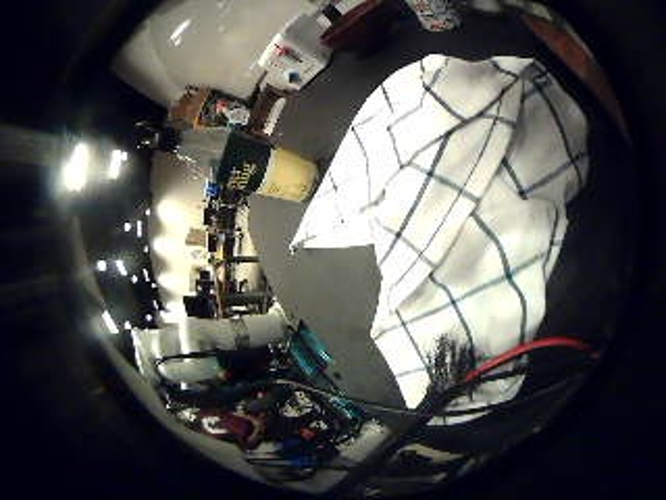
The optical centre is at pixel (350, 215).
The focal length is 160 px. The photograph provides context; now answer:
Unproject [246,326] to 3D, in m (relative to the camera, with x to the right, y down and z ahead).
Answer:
(-0.314, 0.332, 0.323)

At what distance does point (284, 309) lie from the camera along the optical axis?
0.930 feet

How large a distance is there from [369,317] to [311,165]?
0.789 feet

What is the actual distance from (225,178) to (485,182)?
270mm

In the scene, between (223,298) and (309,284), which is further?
(223,298)

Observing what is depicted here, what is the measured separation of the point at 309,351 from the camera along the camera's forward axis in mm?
288

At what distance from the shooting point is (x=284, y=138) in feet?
1.417

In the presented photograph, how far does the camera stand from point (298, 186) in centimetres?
23.8

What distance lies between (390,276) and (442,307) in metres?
0.051

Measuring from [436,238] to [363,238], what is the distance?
0.282 ft

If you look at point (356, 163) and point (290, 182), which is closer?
point (356, 163)

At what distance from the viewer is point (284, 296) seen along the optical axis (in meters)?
0.290

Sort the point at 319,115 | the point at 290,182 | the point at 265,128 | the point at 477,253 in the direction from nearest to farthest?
1. the point at 477,253
2. the point at 290,182
3. the point at 319,115
4. the point at 265,128

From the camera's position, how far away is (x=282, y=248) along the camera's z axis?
31.9cm

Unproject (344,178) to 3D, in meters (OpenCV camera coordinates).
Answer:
(-0.013, -0.045, 0.205)

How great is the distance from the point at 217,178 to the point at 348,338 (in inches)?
10.75

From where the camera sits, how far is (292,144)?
377 mm

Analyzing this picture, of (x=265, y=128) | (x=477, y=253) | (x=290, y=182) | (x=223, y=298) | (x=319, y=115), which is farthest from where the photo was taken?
(x=223, y=298)

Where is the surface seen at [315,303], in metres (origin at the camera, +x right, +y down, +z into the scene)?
(-0.063, 0.146, 0.222)

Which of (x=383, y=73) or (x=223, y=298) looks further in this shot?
(x=223, y=298)

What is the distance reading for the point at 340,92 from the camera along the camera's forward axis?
0.277 m

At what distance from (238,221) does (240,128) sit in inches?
164.65

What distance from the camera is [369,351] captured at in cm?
14.9
